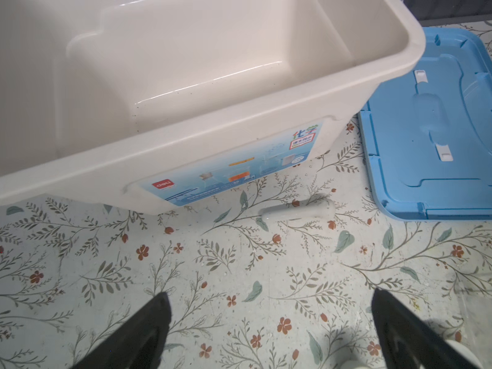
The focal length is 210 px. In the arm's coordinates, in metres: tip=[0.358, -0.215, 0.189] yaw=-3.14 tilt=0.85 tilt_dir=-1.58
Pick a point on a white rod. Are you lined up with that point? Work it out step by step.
White rod: at (296, 212)
Going straight down, the gripper lands at: (267, 284)
Gap right in the picture ≈ 0.037 m
Gap up in the picture ≈ 0.080 m
Picture right, in the arm's axes = (cos(yaw), sin(yaw)) = (cos(-3.14), sin(-3.14)) = (-1.000, -0.002)
Picture up, in the arm's axes = (-sin(yaw), cos(yaw)) = (0.002, -1.000)
Move = gap right × picture right + gap up × picture up = 0.037 × (-1.000, -0.002) + 0.080 × (0.002, -1.000) = (-0.037, -0.080) m
Goal = tip + move = (0.358, -0.215) + (-0.037, -0.080) = (0.321, -0.295) m
Length of the move = √((-0.037)² + (-0.080)²) = 0.088 m
Lined up (within 0.02 m)? 0.088 ≥ 0.02, so no
